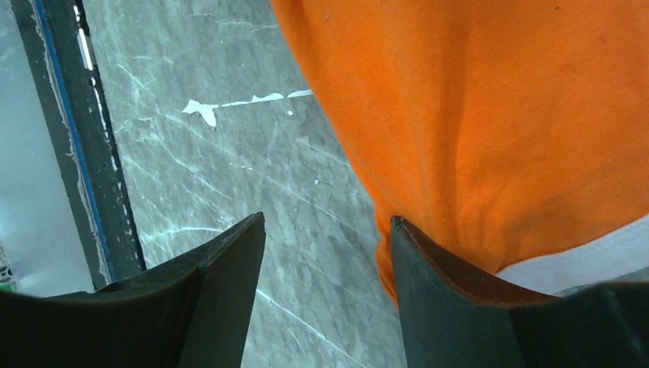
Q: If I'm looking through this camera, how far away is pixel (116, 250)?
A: Depth: 34.7 cm.
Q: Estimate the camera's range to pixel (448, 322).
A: It's roughly 6.8 cm from the lens.
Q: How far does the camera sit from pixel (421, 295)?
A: Roughly 9.0 cm from the viewpoint.
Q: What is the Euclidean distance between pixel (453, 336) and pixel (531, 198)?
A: I get 7.5 cm.
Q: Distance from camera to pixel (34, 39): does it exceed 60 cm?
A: no
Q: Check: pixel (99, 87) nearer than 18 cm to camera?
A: no
